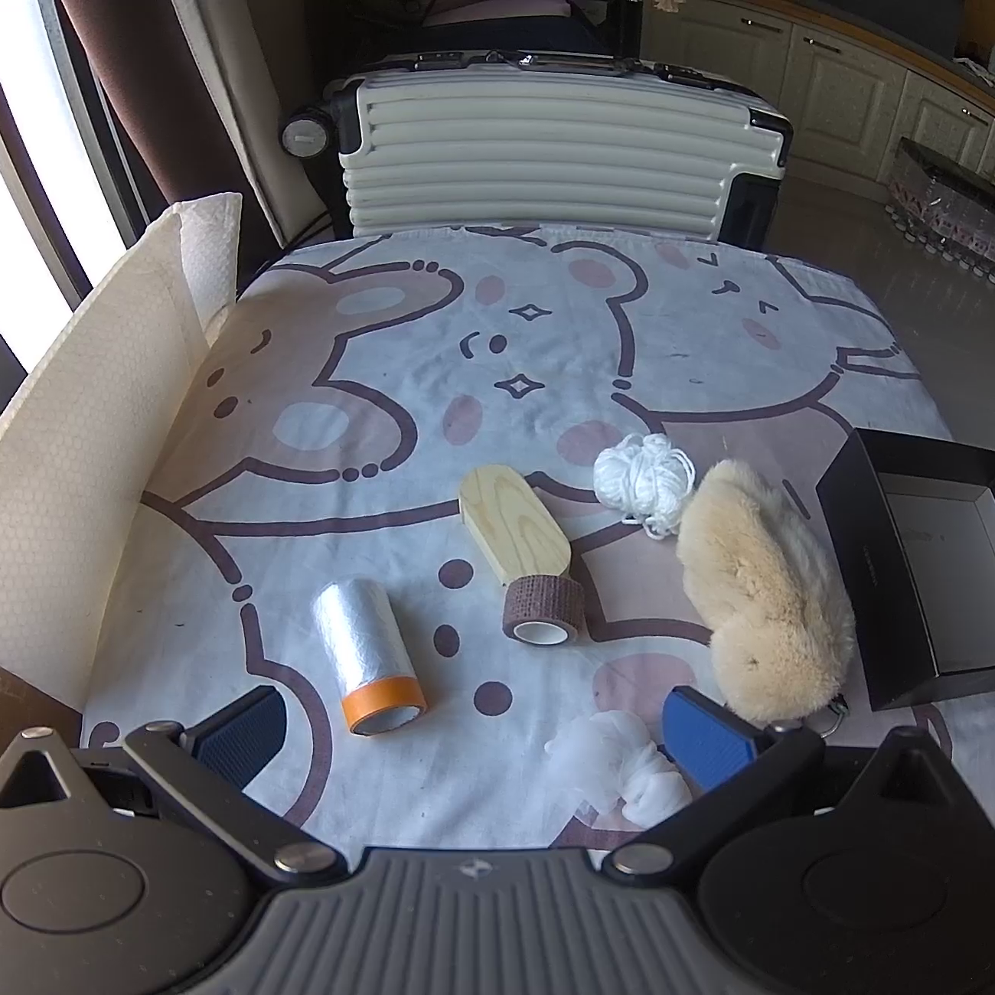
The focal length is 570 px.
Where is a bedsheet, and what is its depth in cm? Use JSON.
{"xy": [370, 371], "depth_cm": 44.9}
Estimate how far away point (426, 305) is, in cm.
49.5
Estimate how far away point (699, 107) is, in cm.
40.6
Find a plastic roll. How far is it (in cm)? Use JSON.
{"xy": [380, 689], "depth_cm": 27.8}
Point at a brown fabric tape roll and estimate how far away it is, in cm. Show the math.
Location: (541, 602)
Edges: (504, 607), (583, 612)
Size in pixels = √((583 − 504)² + (612 − 607)²) = 79 px
Actual size ≈ 4.2 cm
Distance from the camera = focal length × actual size ÷ size in pixels = 570 × 4.2 ÷ 79 = 30.3 cm
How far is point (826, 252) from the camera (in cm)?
88.1
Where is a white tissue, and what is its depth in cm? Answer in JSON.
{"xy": [605, 755], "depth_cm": 26.2}
